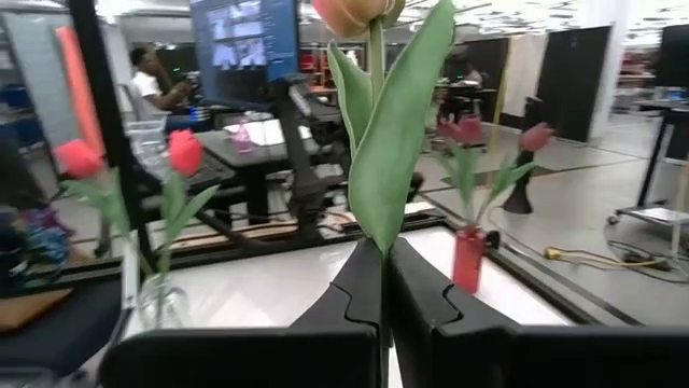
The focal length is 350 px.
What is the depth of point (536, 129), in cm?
54.5
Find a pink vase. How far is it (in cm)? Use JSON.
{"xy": [469, 243], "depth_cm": 63.7}
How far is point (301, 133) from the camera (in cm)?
80.5
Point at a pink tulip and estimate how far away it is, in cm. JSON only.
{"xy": [82, 162], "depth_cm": 44.0}
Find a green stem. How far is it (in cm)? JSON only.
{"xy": [377, 42], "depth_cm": 12.0}
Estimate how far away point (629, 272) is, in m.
2.33
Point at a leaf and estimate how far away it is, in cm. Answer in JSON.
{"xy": [389, 151], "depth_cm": 10.5}
